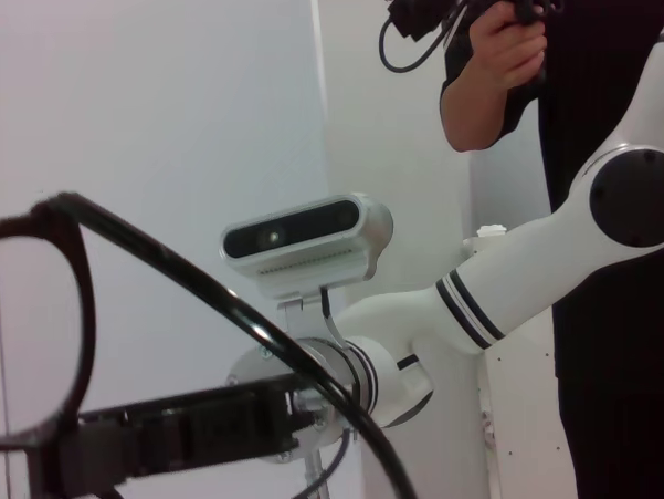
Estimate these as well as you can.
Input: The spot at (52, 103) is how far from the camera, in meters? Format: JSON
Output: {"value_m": 0.798}
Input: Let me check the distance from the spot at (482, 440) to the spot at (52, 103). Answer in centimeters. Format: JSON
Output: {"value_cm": 157.3}
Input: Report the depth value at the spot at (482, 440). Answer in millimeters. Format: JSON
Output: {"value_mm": 1966}
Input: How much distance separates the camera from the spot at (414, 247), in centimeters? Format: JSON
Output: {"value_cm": 190.7}
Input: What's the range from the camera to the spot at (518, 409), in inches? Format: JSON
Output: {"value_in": 74.4}
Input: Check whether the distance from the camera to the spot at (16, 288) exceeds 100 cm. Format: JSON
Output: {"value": false}
